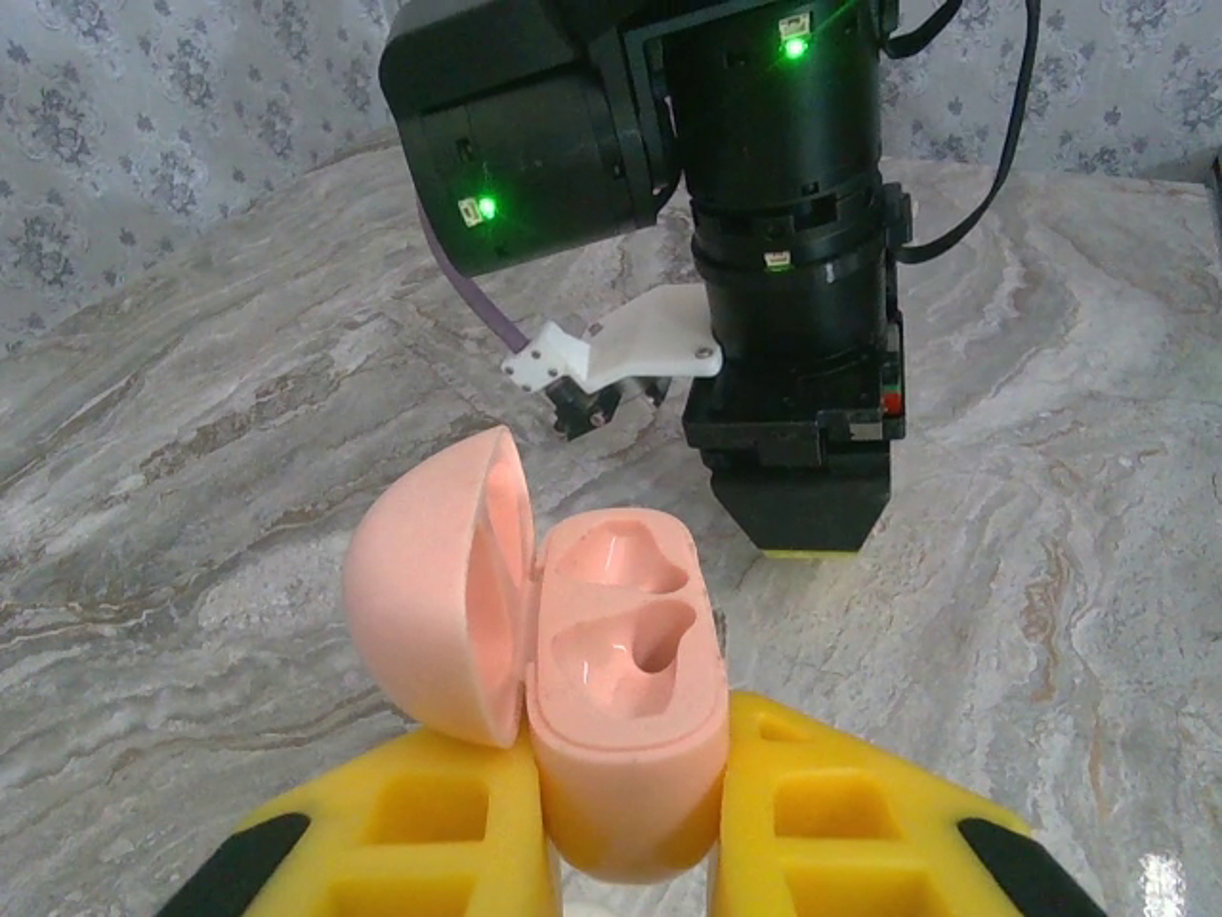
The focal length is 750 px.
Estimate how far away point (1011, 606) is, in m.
0.29
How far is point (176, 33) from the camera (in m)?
0.57
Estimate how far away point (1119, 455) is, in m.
0.34
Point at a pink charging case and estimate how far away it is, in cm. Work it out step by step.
Location: (596, 629)
Edge pixels: (395, 483), (721, 781)
Size in the image = sqrt((721 - 395)^2 + (781 - 483)^2) = 442 px
True size: about 4.5 cm
Distance from the camera = focal length * true size / size in the image = 750 * 4.5 / 442 = 7.6 cm
